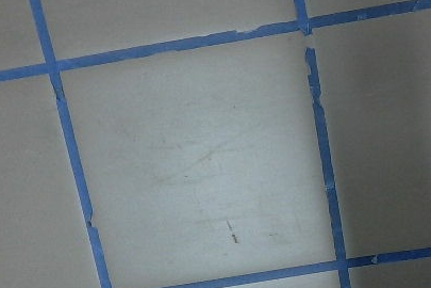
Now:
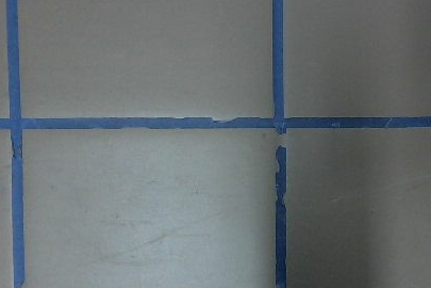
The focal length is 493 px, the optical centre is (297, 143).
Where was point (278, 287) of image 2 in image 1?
[327, 186]
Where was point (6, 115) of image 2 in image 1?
[42, 60]
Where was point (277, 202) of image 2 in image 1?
[314, 104]
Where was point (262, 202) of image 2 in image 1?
[299, 106]
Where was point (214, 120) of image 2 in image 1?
[238, 32]
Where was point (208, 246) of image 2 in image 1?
[254, 157]
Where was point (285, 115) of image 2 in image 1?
[309, 15]
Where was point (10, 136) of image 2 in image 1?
[49, 79]
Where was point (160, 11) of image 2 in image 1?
out of view
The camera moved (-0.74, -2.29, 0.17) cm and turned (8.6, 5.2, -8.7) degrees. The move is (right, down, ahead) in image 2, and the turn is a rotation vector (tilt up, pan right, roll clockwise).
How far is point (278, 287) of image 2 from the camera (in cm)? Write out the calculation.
In image 1: (327, 186)
Lens distortion: small
Corrected for the turn = (327, 186) rotated by (-8.6, -5.2, 8.7) degrees = (270, 263)
Parallax in y = 263 − 287 = -24 px
Pixels from centre = 263 − 143 = 120 px
Depth = (focal length × move down − pixels from centre × move ahead) ÷ parallax = (493 × (-2.29) − 120 × 0.17) ÷ (-24) = (-1128.97 − 20.4) ÷ (-24) = -1149.37 ÷ (-24) = 47.9 cm
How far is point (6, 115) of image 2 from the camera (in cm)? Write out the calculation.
In image 1: (42, 60)
Lens distortion: small
Corrected for the turn = (42, 60) rotated by (-8.6, -5.2, 8.7) degrees = (-1, 90)
Parallax in y = 90 − 115 = -25 px
Pixels from centre = 90 − 143 = -53 px
Depth = (focal length × move down − pixels from centre × move ahead) ÷ parallax = (493 × (-2.29) − (-53) × 0.17) ÷ (-25) = (-1128.97 − (-9.01)) ÷ (-25) = -1119.96 ÷ (-25) = 44.8 cm
